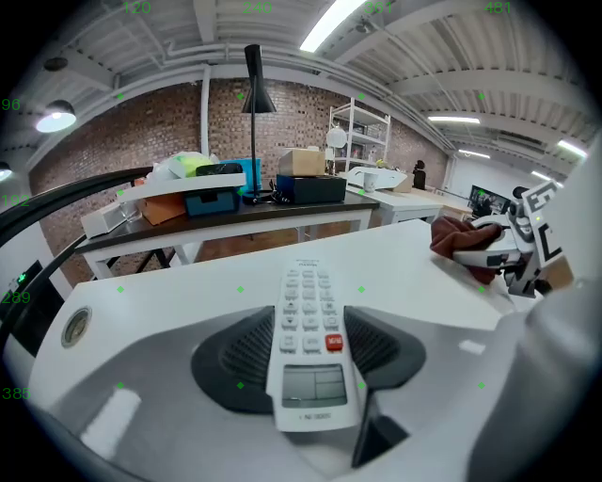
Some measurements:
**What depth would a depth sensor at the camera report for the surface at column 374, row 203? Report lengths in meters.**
0.530 m

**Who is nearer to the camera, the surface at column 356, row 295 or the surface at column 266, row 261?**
the surface at column 356, row 295

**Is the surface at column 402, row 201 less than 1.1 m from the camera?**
yes

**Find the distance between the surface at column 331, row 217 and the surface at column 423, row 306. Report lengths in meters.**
0.400 m

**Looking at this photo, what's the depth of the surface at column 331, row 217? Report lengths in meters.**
0.489 m

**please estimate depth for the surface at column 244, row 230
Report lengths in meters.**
0.393 m

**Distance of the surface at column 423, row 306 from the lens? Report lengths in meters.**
0.116 m

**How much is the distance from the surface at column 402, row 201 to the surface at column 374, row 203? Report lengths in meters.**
0.169 m

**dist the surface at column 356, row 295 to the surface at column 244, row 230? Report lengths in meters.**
0.353 m

